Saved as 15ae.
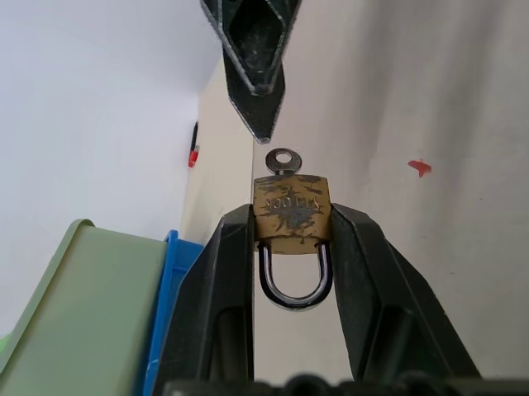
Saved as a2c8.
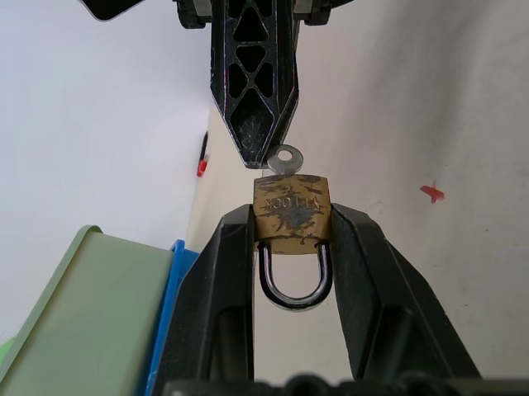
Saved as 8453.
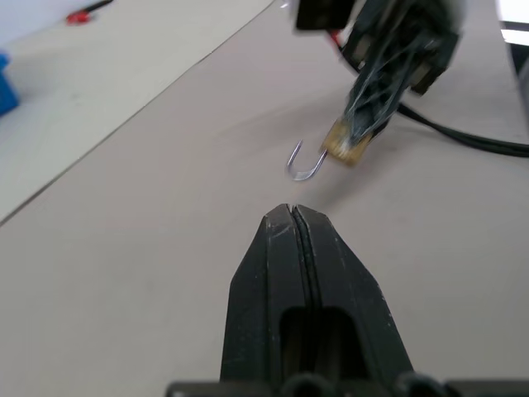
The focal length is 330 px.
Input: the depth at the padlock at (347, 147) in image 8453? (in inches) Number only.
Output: 7.4
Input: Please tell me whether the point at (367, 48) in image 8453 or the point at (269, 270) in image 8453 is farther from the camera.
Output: point at (367, 48) in image 8453
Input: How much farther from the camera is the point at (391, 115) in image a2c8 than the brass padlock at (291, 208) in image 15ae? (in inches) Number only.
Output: 4.7
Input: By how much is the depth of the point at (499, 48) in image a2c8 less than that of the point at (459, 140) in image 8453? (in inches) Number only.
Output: 4.2
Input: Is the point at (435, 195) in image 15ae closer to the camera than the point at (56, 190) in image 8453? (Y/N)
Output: Y
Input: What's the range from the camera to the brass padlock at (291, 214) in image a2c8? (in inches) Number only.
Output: 3.6
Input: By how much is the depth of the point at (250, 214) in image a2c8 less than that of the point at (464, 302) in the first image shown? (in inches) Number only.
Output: 1.3
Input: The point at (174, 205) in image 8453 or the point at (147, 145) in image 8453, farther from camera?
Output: point at (147, 145) in image 8453
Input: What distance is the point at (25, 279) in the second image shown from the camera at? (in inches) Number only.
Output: 22.9
